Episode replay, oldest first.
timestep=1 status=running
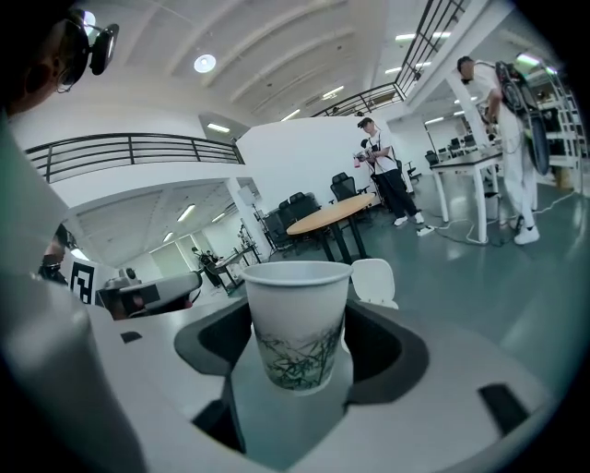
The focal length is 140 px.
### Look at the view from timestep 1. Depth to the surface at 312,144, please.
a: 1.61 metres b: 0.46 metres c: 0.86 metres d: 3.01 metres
d

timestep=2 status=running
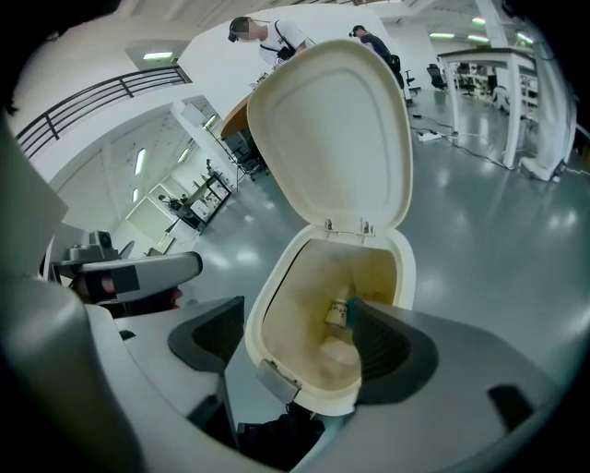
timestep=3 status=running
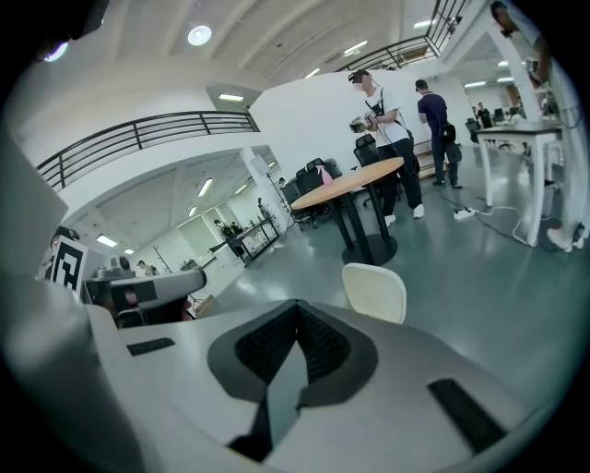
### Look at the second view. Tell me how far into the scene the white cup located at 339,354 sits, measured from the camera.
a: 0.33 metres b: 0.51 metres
a

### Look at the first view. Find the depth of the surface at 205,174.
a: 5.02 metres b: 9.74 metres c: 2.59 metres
c

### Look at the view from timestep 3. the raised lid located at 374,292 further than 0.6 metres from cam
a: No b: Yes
a

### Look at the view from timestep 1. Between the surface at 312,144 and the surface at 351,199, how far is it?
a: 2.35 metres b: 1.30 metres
a

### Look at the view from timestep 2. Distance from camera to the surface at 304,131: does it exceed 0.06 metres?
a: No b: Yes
b

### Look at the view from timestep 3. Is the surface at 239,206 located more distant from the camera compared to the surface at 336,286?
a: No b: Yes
b

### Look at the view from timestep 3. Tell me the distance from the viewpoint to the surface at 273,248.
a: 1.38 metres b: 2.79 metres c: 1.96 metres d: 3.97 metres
b

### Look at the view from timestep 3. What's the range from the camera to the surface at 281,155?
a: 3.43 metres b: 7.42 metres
a

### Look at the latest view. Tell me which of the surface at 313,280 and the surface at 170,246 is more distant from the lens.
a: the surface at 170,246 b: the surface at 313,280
a

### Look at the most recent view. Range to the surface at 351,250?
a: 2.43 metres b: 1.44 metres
b

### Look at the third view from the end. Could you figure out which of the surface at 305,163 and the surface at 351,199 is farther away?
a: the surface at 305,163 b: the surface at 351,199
a

